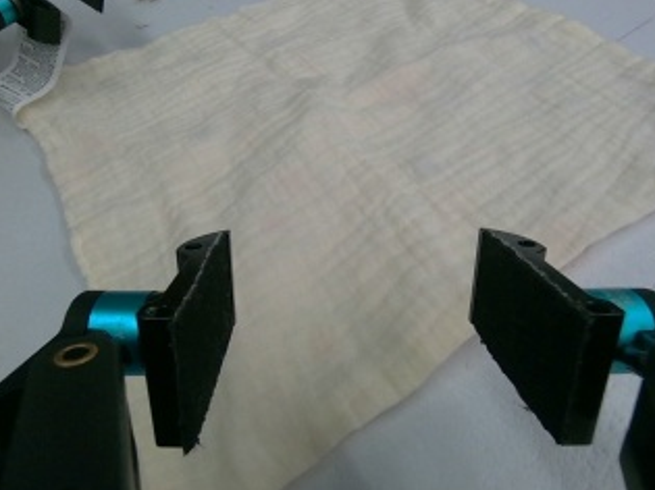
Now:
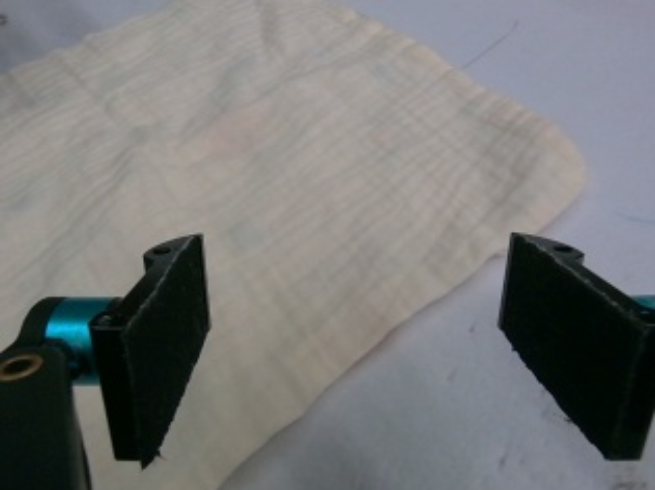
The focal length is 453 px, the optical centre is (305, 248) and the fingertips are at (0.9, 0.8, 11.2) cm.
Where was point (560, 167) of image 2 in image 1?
out of view
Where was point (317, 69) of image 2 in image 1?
[471, 38]
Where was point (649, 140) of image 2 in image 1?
out of view
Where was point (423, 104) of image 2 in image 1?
[580, 70]
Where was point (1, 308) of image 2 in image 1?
[198, 213]
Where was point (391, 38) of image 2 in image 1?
[539, 15]
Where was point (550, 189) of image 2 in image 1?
out of view
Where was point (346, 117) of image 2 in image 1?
[505, 77]
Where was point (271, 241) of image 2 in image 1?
[451, 172]
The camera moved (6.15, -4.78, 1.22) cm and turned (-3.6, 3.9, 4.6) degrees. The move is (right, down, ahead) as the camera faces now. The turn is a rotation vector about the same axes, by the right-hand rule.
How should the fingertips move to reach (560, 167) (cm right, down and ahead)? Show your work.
Match in image 1: out of view, so can't triangulate
Depth ~ 19.4 cm
Right of the camera = (x - centre x) * depth / focal length = (560 - 305) * 19.4 / 453 = 10.9 cm
Down from the camera = (y - centre y) * depth / focal length = (167 - 248) * 19.4 / 453 = -3.5 cm
From the fingertips = (right, down, depth) - fingertips = (10.9, -3.5, 19.4) - (0.9, 0.8, 11.2) = (10.0, -4.3, 8.2) cm
Is that point where the fingertips would close? no
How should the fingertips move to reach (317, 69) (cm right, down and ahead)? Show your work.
Match in image 1: (471, 38)
Lens distortion: small
Corrected for the turn = (471, 38) rotated by (3.6, -3.9, -4.6) degrees = (423, -4)
Disparity in x = 423 - 317 = 106 px
Pixels from centre = 423 - 305 = 118 px
Depth = (focal length * move right - pixels from centre * move ahead) / disparity = (453 * 6.15 - 118 * 1.22) / 106 = (2785.95 - 143.96) / 106 = 2641.99 / 106 = 24.9 cm
Right of the camera = (x - centre x) * depth / focal length = (317 - 305) * 24.9 / 453 = 0.7 cm
Down from the camera = (y - centre y) * depth / focal length = (69 - 248) * 24.9 / 453 = -9.8 cm
From the fingertips = (right, down, depth) - fingertips = (0.7, -9.8, 24.9) - (0.9, 0.8, 11.2) = (-0.2, -10.6, 13.7) cm
Is that point where the fingertips would close? no
